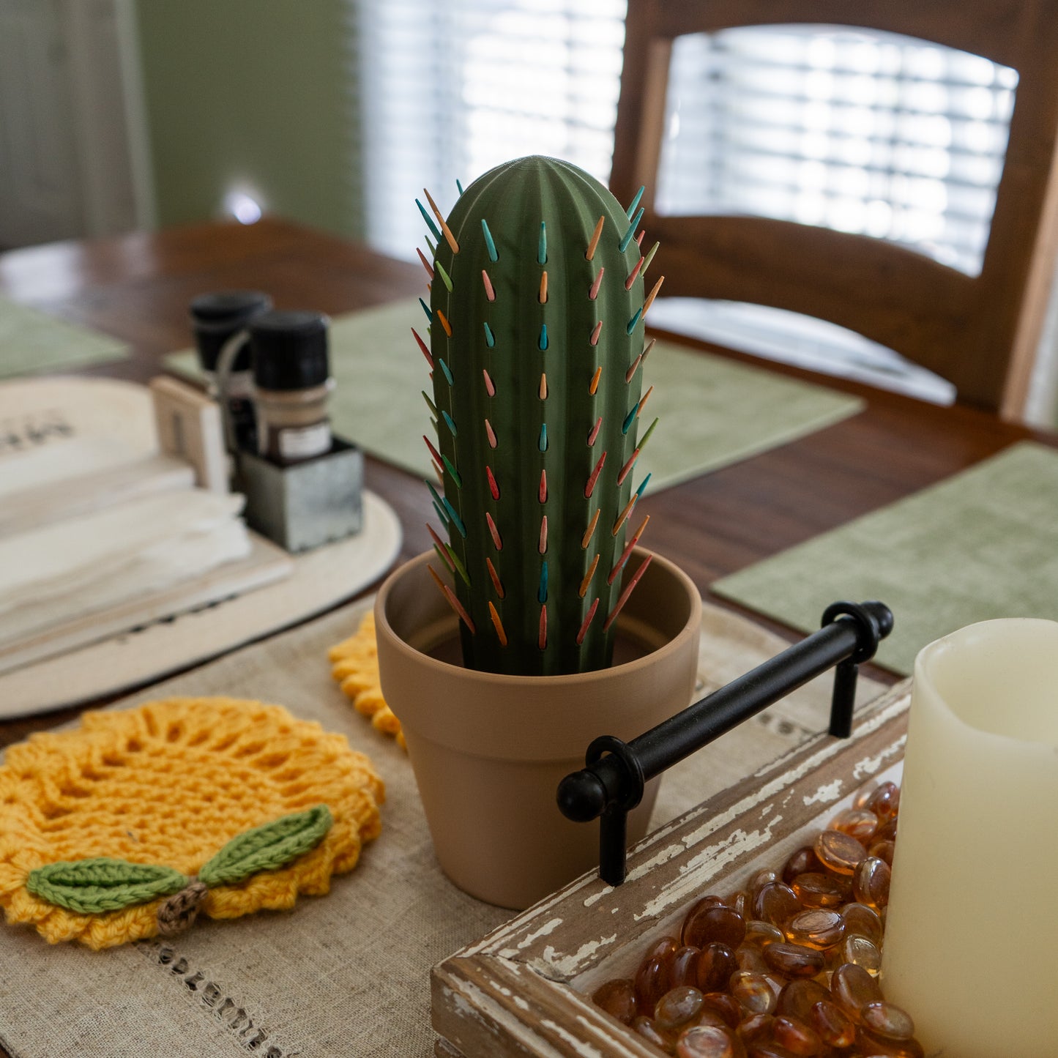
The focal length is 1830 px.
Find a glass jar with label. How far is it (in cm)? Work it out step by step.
Location: (228, 356)
Edges: (222, 290), (241, 449)
Apparent size = sqrt((241 - 222)^2 + (449 - 290)^2) = 160 px
Actual size ≈ 8.1 cm
Distance from the camera = focal length * actual size / apparent size = 1830 * 8.1 / 160 = 92.6 cm
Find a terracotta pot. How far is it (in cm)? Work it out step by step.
Location: (523, 729)
Edges: (428, 821), (686, 577)
Apparent size = sqrt((686 - 428)^2 + (821 - 577)^2) = 355 px
Actual size ≈ 11.8 cm
Distance from the camera = focal length * actual size / apparent size = 1830 * 11.8 / 355 = 60.8 cm
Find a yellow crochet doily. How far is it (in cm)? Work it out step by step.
Location: (364, 677)
Edges: (351, 636), (405, 748)
Apparent size = sqrt((405 - 351)^2 + (748 - 636)^2) = 124 px
Actual size ≈ 5.3 cm
Distance from the camera = focal length * actual size / apparent size = 1830 * 5.3 / 124 = 78.2 cm
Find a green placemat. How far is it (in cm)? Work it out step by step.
Location: (679, 379)
Edges: (166, 363), (854, 411)
Apparent size = sqrt((854 - 166)^2 + (411 - 363)^2) = 690 px
Actual size ≈ 42.7 cm
Distance from the camera = focal length * actual size / apparent size = 1830 * 42.7 / 690 = 113.2 cm
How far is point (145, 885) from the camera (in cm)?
62.4
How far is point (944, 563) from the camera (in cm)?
90.0
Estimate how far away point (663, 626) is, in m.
0.66
